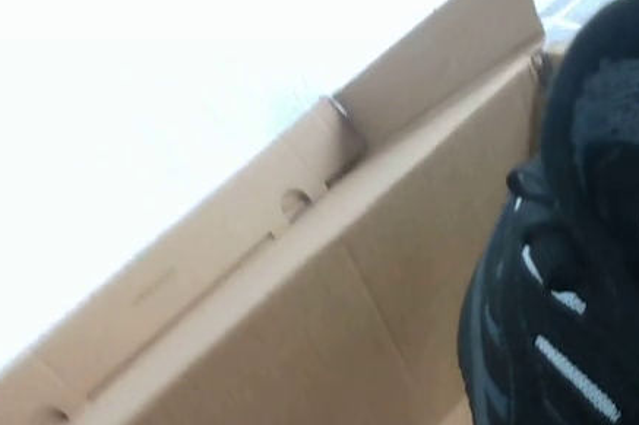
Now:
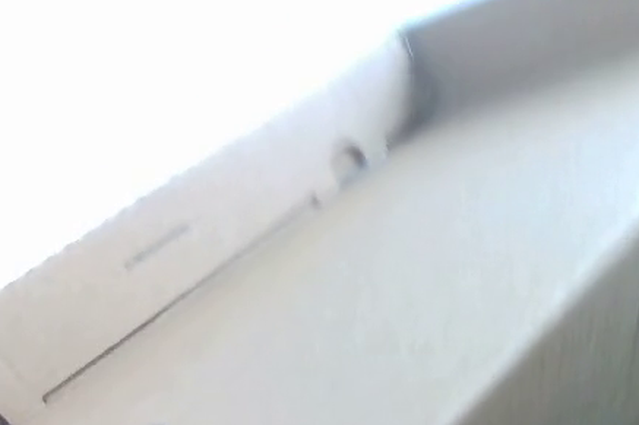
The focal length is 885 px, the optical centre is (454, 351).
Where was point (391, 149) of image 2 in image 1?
[329, 187]
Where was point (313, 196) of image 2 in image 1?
[269, 232]
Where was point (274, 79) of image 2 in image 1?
[235, 153]
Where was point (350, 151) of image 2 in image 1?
[295, 194]
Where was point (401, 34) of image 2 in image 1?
[331, 99]
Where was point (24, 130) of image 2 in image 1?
[54, 223]
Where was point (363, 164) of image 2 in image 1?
[308, 201]
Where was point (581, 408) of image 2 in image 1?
[337, 363]
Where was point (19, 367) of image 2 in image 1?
[68, 376]
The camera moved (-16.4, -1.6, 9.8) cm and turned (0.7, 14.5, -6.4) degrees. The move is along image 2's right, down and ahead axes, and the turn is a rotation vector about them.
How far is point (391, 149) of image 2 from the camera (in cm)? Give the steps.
In image 1: (329, 187)
Lens distortion: small
Corrected for the turn = (329, 187) rotated by (-0.7, -14.5, 6.4) degrees = (108, 160)
Shift in x = 108 − 391 = -283 px
Pixels from centre = 108 − 454 = -346 px
Depth = (focal length × move right − pixels from centre × move ahead) / shift = (885 × (-16.4) − (-346) × 9.8) / (-283) = (-14514 − (-3390.8)) / (-283) = -11123.2 / (-283) = 39.3 cm
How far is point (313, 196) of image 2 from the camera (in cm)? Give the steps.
In image 1: (269, 232)
Lens distortion: small
Corrected for the turn = (269, 232) rotated by (-0.7, -14.5, 6.4) degrees = (33, 198)
Shift in x = 33 − 313 = -280 px
Pixels from centre = 33 − 454 = -421 px
Depth = (focal length × move right − pixels from centre × move ahead) / shift = (885 × (-16.4) − (-421) × 9.8) / (-280) = (-14514 − (-4125.8)) / (-280) = -10388.2 / (-280) = 37.1 cm
